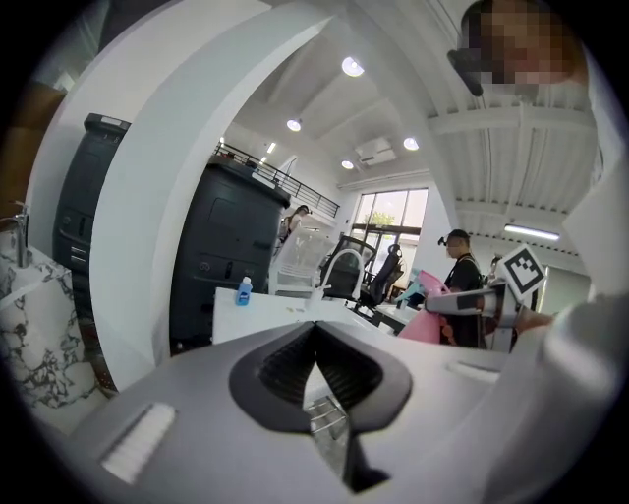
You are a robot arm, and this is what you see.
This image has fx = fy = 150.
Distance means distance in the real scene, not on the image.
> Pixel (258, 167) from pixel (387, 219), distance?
5.532 metres
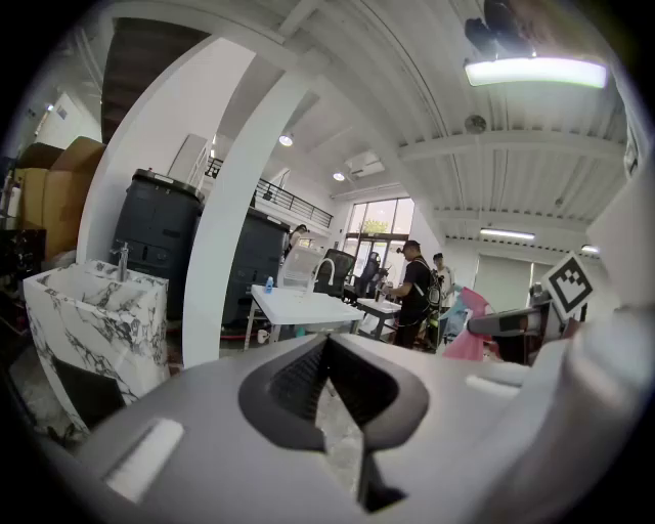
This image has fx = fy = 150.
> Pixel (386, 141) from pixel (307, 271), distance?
1.869 metres
